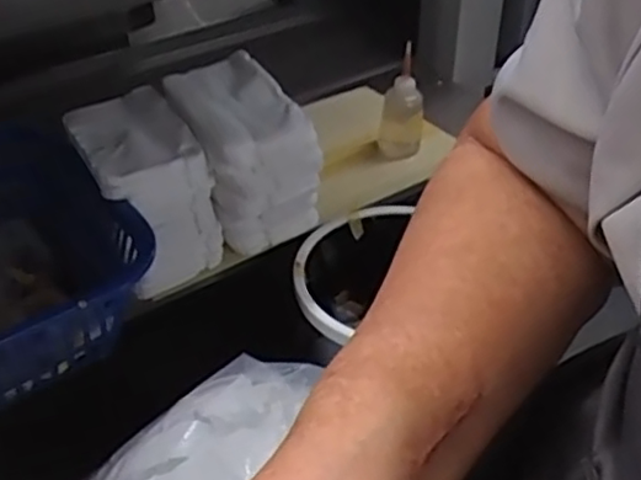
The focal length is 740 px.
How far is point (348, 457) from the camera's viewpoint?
8.39 inches

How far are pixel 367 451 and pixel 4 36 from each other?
2.488 feet

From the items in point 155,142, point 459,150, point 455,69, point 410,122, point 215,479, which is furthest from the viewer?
point 455,69

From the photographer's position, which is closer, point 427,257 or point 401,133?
point 427,257

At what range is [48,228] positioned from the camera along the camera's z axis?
0.936 m

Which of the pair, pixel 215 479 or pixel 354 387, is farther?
pixel 215 479

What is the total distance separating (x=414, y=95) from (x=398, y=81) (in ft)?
0.112

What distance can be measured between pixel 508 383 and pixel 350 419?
0.276ft

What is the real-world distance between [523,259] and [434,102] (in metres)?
1.091

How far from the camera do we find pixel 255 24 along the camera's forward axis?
5.768ft

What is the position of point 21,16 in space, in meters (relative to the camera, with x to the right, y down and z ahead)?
(-0.320, -0.239, 0.776)

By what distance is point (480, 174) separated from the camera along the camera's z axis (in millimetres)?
334

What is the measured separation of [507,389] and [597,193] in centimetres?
9.0

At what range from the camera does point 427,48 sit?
4.281 feet

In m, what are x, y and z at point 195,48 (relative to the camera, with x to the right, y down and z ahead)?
(-0.295, -0.449, 1.718)

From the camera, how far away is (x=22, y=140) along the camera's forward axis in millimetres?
1011

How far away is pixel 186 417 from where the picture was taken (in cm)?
78.0

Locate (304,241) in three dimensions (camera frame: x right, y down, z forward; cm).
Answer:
(-2.2, 0.2, 99.8)

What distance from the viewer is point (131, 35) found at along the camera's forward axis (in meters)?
1.503

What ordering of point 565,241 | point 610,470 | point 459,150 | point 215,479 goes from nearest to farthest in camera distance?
point 610,470, point 565,241, point 459,150, point 215,479

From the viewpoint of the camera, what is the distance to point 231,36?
5.731 feet

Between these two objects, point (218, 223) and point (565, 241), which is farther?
point (218, 223)

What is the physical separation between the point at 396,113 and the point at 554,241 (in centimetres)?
85.8
